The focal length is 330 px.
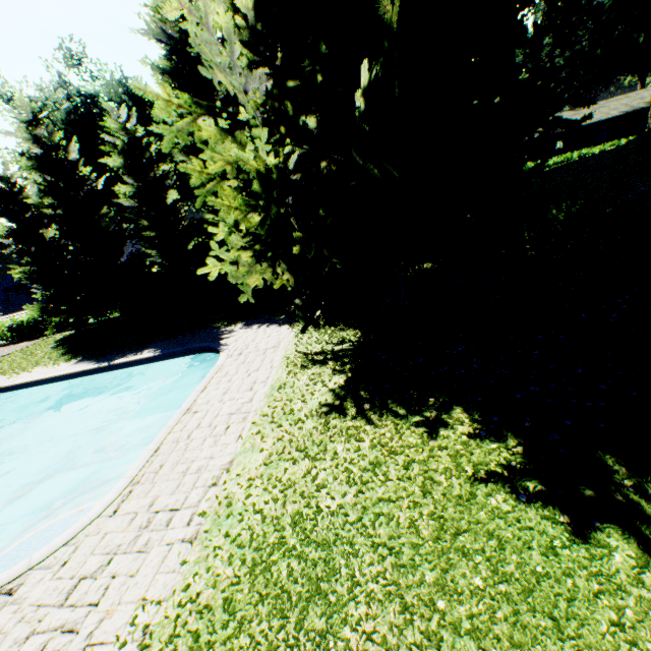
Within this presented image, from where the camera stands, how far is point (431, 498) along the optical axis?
4.94 metres

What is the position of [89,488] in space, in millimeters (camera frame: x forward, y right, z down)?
(10117, -7351, 5074)

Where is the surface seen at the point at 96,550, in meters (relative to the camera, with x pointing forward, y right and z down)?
(5.66, -3.99, 3.92)

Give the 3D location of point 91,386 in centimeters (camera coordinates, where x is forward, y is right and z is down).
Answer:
(1594, -1148, 296)

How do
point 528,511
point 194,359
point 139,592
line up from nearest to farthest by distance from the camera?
point 528,511, point 139,592, point 194,359

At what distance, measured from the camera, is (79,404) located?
648 inches

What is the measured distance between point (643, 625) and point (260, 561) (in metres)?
4.32

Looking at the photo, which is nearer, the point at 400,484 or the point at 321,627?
the point at 321,627

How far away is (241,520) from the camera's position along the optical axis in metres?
5.43

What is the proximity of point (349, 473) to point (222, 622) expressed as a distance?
2.62 metres

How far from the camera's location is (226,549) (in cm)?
500

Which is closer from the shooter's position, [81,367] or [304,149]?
[304,149]

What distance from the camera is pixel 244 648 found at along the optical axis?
3.79 m

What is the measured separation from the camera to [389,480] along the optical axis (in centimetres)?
543

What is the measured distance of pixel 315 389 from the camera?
866 cm

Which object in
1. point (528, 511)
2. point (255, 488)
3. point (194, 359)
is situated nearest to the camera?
point (528, 511)

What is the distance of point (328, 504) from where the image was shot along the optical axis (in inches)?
210

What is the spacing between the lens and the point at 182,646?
3973mm

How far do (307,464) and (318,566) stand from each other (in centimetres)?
196

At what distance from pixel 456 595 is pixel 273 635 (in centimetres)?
219

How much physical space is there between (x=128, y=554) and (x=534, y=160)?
2266 inches

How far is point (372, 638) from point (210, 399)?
7.35m

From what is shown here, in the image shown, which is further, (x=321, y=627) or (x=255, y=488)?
(x=255, y=488)
